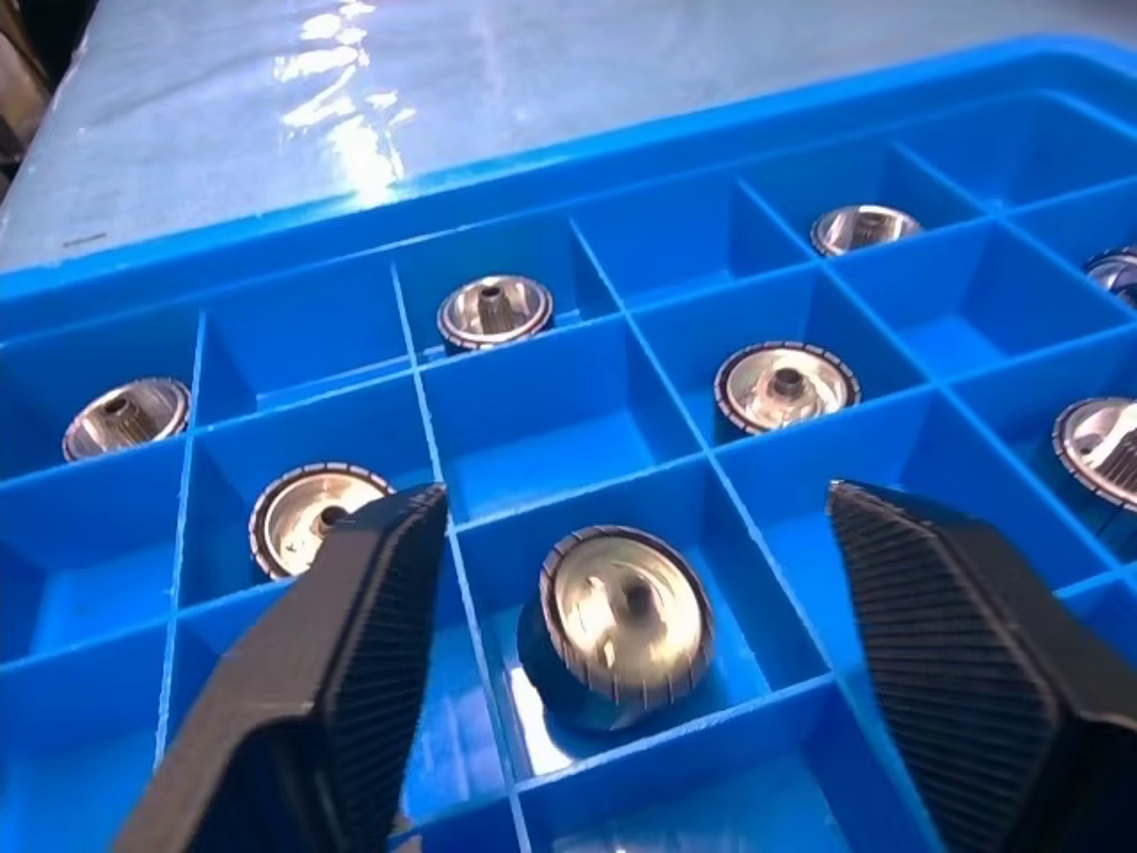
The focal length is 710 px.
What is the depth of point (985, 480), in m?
0.151
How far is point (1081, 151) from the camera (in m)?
0.214
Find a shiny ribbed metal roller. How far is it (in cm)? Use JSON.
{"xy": [617, 626], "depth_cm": 13.4}
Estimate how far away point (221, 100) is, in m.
0.408
